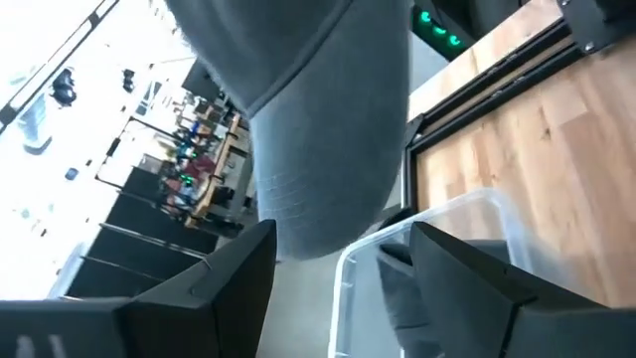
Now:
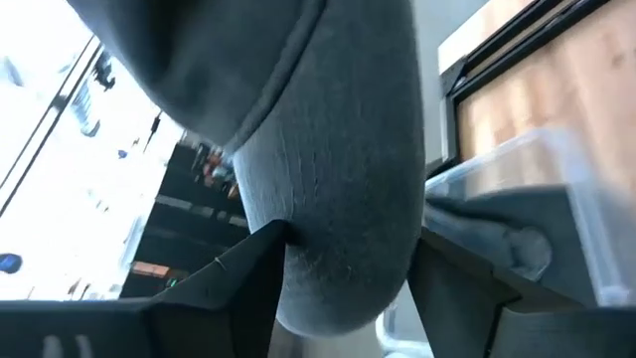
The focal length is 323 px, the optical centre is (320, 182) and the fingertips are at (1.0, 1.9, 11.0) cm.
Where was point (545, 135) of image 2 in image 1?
[489, 195]
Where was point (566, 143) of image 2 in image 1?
[507, 203]
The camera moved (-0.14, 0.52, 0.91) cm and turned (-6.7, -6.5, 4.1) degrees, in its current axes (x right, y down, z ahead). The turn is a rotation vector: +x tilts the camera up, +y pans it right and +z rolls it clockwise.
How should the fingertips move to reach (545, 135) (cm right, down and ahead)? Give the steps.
Match in image 1: (489, 195)
Lens distortion: small
With the camera's turn undone = (489, 195) rotated by (6.7, 6.5, -4.1) degrees = (539, 142)
Disparity in y = 142 - 135 = 7 px, too small to triangulate
Depth ≈ 27.0 cm
Right of the camera ≈ 19.0 cm
Down from the camera ≈ -3.9 cm
From the fingertips = (right, down, depth) - fingertips = (19.0, -3.9, 27.0) - (1.0, 1.9, 11.0) = (18.0, -5.8, 16.0) cm
Between the fingers? no
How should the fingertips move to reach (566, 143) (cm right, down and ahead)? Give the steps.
Match in image 1: (507, 203)
Lens distortion: small
With the camera's turn undone = (507, 203) rotated by (6.7, 6.5, -4.1) degrees = (560, 149)
Disparity in x = 560 - 566 = -6 px, too small to triangulate
Depth ≈ 25.4 cm
Right of the camera ≈ 19.7 cm
Down from the camera ≈ -3.1 cm
From the fingertips = (right, down, depth) - fingertips = (19.7, -3.1, 25.4) - (1.0, 1.9, 11.0) = (18.7, -5.0, 14.4) cm
Between the fingers? no
